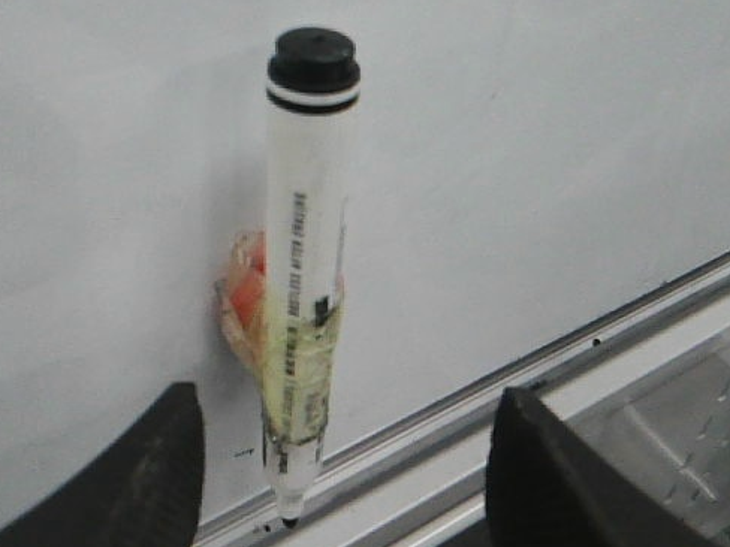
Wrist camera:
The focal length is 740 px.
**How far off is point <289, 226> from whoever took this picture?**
133 mm

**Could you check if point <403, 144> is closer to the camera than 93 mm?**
no

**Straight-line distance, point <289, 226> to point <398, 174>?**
48 mm

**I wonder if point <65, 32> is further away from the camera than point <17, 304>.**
no

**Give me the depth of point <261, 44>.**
132 mm

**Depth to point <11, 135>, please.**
119 mm

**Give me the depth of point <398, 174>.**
173 mm

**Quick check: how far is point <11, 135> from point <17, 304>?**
37 mm

